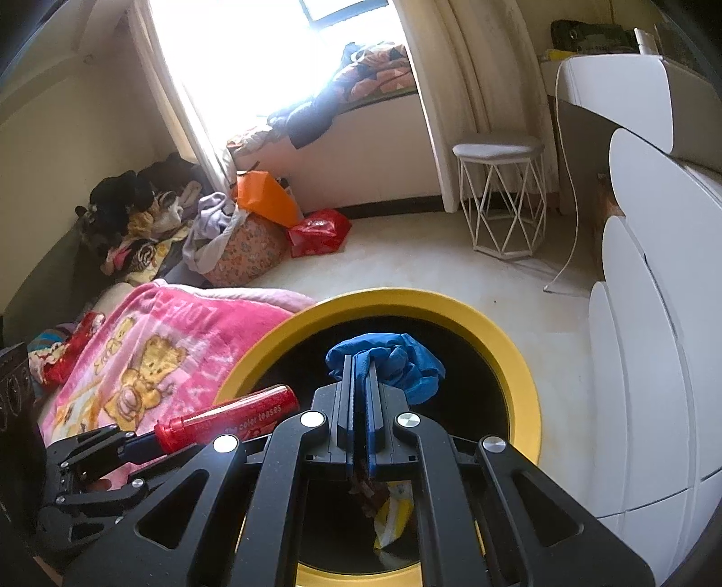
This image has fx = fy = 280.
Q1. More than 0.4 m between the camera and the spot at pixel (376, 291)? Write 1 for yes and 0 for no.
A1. 0

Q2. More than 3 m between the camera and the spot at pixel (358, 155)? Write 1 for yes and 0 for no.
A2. 0

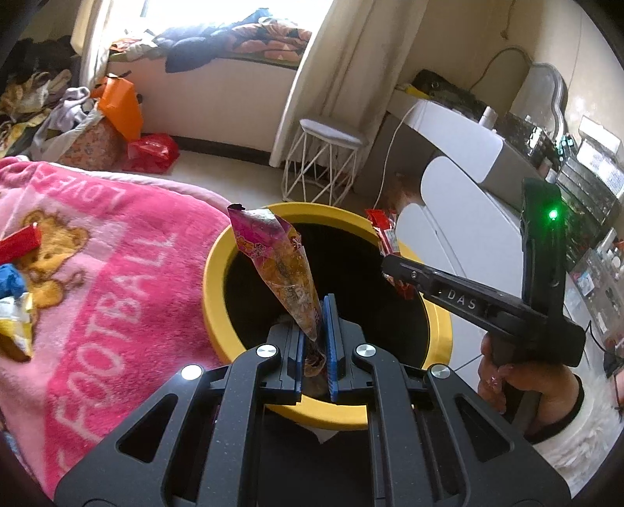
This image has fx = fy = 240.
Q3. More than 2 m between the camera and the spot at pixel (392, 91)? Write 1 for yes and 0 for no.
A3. 0

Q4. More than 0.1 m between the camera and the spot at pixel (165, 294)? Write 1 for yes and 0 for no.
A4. 1

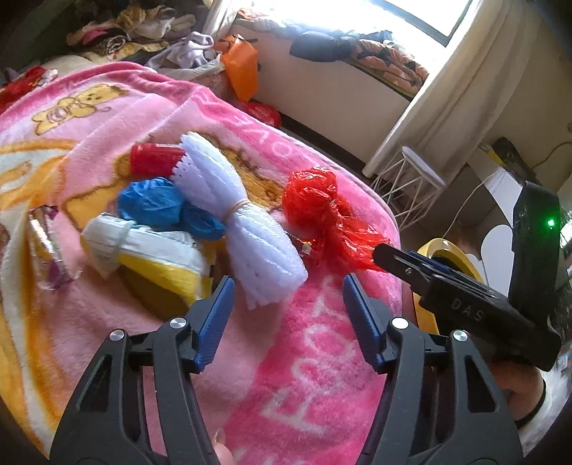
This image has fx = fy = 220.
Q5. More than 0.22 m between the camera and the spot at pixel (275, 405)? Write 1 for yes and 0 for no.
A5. 0

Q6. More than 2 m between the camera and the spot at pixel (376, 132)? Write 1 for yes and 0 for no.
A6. 0

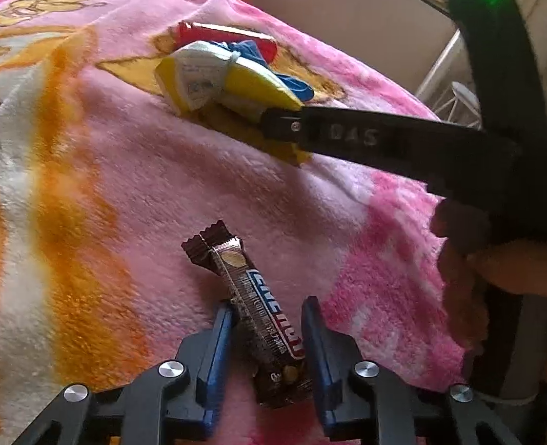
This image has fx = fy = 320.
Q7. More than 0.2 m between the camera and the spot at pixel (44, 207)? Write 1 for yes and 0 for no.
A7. 0

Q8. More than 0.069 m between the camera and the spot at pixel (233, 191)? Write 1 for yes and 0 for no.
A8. 1

